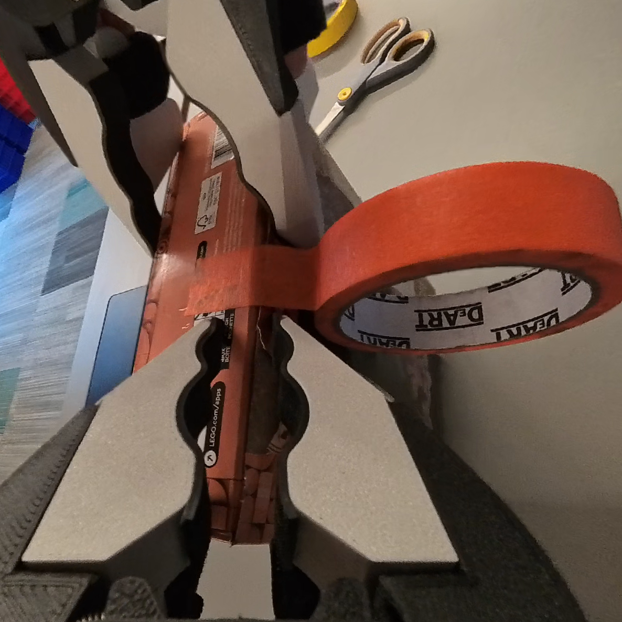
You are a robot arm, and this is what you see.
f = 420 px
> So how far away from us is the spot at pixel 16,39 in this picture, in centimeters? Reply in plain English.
The distance from the camera to the spot at pixel 16,39 is 14.6 cm.
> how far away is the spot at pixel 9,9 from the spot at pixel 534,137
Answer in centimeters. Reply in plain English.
The spot at pixel 534,137 and the spot at pixel 9,9 sit about 41.7 cm from each other.
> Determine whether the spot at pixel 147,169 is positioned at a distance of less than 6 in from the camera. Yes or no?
no
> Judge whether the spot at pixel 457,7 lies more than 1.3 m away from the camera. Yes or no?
no
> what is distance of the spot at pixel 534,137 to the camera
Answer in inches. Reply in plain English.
The spot at pixel 534,137 sits 17.0 in from the camera.
